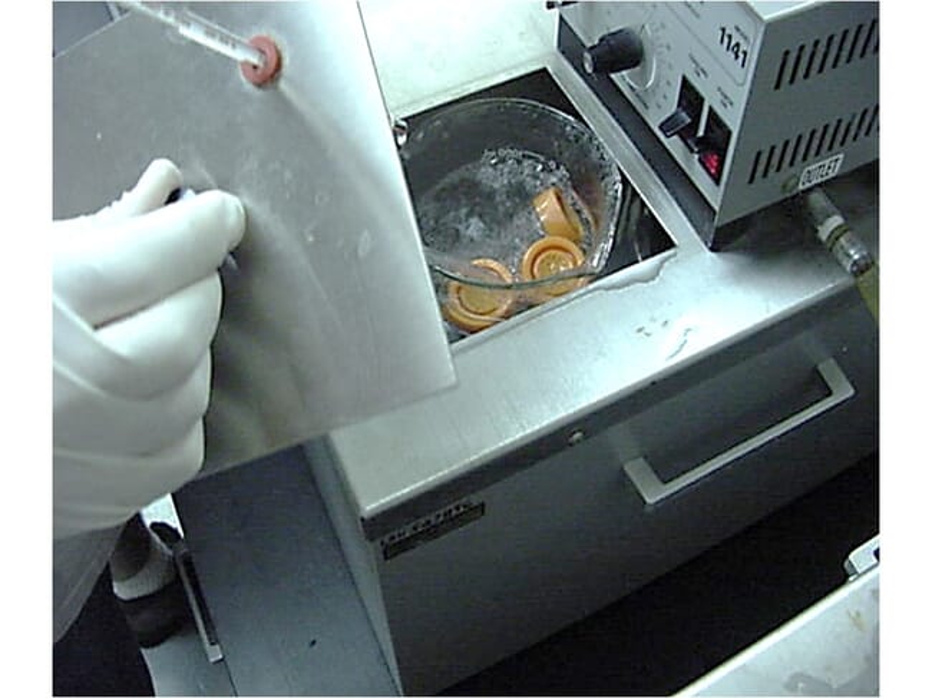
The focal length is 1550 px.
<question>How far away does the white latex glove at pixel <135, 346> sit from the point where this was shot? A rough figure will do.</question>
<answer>58 cm</answer>
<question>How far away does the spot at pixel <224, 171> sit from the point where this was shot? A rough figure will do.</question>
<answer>63 cm</answer>
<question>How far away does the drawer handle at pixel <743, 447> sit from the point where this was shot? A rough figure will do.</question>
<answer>80 cm</answer>
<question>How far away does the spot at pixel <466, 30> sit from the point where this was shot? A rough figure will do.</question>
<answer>80 cm</answer>
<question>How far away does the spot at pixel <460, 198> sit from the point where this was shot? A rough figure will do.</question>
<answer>80 cm</answer>
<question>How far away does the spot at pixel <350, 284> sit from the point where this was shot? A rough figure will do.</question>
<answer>60 cm</answer>
